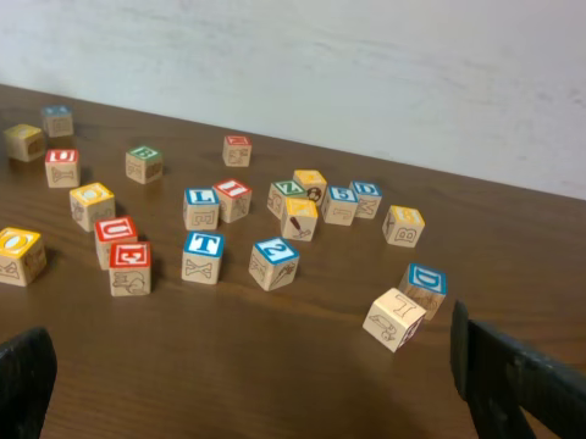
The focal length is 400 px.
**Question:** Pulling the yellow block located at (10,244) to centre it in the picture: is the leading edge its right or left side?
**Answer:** Right

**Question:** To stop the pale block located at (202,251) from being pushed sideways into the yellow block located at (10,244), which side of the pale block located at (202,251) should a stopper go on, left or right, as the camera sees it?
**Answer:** Left

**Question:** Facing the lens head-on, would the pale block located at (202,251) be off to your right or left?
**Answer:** Right

